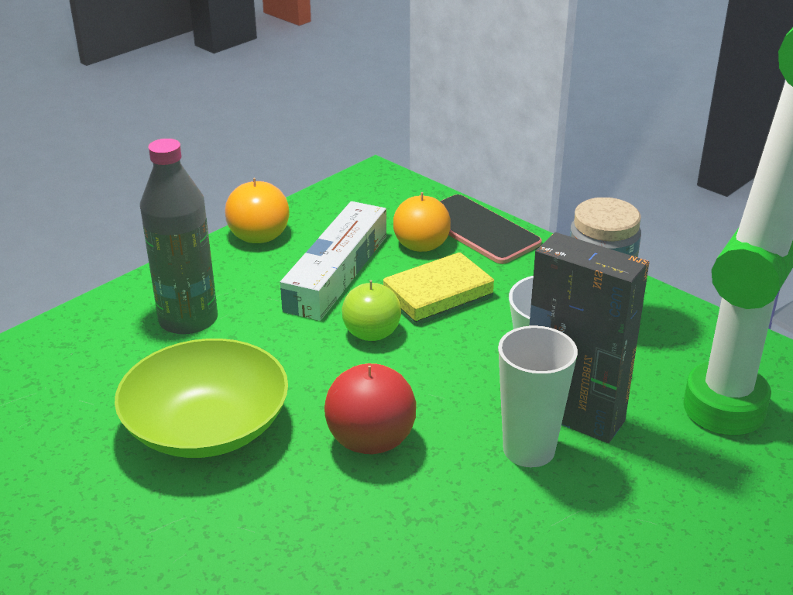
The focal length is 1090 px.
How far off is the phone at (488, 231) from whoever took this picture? 128.5 cm.
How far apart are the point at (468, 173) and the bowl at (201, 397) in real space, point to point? 173.6 cm.
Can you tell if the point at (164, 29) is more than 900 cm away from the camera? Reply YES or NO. NO.
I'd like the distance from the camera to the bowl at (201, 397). 104.2 cm.
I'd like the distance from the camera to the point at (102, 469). 96.7 cm.
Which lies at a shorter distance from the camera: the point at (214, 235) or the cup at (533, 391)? The cup at (533, 391).
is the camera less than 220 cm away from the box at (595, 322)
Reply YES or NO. YES.
